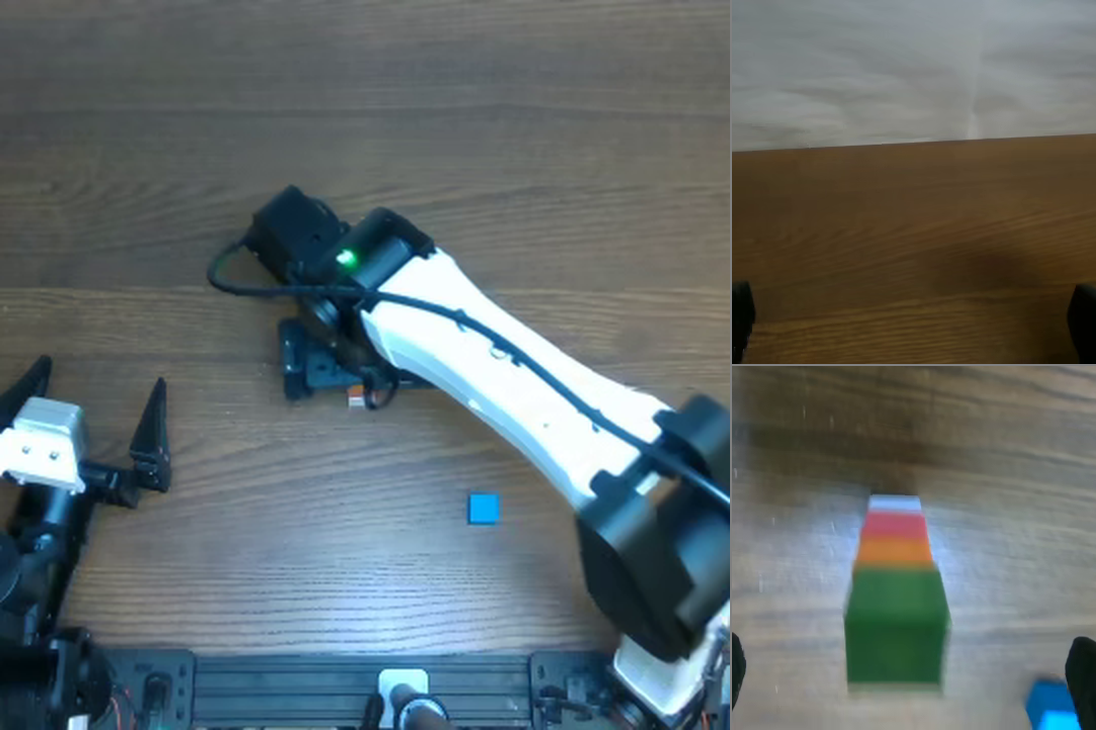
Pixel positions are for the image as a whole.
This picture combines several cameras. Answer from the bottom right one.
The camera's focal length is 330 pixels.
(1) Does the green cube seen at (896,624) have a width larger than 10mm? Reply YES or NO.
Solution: YES
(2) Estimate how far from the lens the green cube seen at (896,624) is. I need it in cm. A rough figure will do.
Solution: 8
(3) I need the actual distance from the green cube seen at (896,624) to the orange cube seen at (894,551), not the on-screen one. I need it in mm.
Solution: 33
